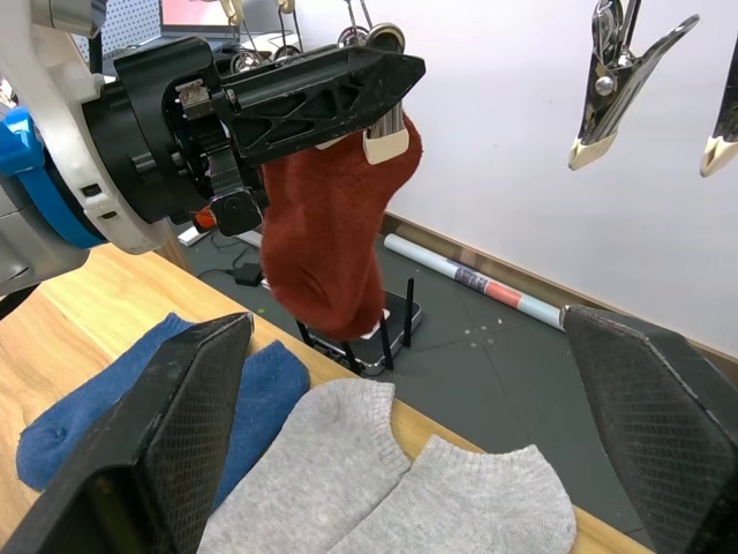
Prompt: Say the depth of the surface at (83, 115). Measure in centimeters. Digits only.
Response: 13.6

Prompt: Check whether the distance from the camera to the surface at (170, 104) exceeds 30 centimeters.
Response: nope

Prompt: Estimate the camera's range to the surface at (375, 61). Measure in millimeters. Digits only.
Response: 150

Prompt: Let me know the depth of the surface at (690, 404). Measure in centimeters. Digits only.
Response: 6.3

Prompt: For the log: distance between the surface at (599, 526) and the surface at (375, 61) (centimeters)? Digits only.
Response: 25.6

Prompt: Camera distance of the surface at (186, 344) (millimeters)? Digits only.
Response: 79

